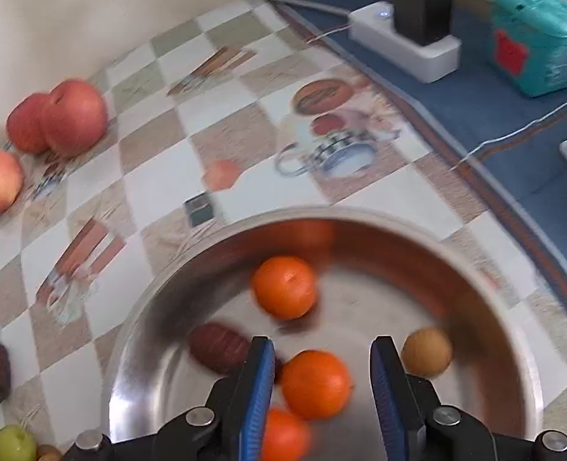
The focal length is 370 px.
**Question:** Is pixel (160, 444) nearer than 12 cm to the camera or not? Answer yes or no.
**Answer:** Yes.

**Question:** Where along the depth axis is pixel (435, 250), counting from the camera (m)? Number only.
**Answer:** 0.178

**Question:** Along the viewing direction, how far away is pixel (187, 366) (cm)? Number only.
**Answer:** 20.7

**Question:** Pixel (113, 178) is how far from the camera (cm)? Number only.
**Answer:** 29.5

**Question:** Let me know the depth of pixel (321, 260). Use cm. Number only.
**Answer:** 21.4

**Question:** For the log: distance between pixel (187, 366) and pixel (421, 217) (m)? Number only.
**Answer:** 0.172

